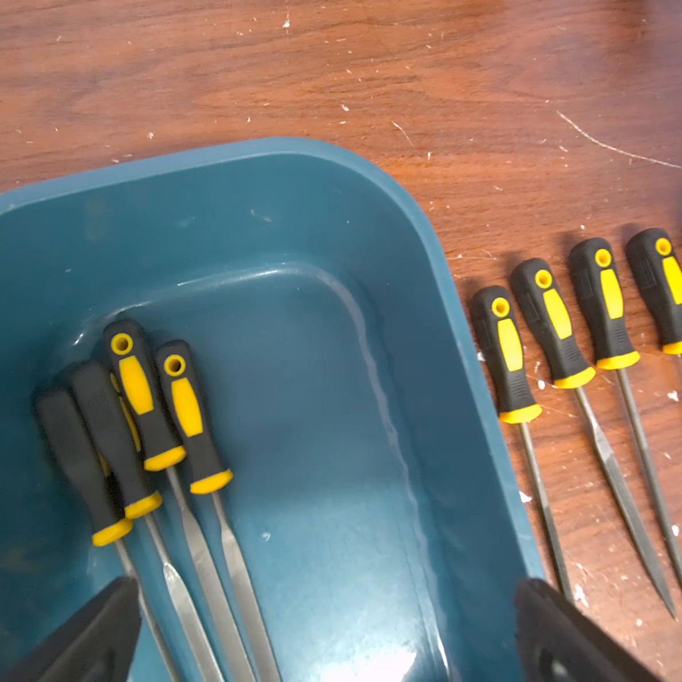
Measured sideways from the fingers, the position of the dark teal plastic storage box at pixel (x=248, y=232) is 3.2 centimetres to the left.
In my own camera frame, to point at the dark teal plastic storage box at pixel (x=248, y=232) I have to go up.
The axial distance from the jaws to the dark teal plastic storage box at pixel (x=248, y=232) is 11.0 centimetres.
